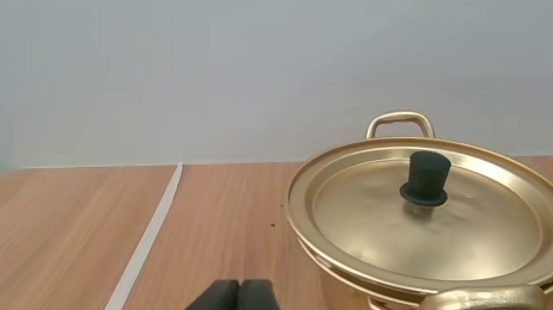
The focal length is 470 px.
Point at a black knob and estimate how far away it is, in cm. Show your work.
Location: (428, 167)
Edges: (422, 205), (428, 152)
Size in the image = √((428 - 422)² + (205 - 152)²) = 53 px
Real size ≈ 3.2 cm
Distance = focal length × real size / size in the image = 470 × 3.2 / 53 = 28.4 cm
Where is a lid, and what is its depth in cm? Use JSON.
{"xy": [428, 215], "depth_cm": 26.6}
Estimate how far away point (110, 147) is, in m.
0.503
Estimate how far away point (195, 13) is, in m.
0.424
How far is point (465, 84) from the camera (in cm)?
45.1
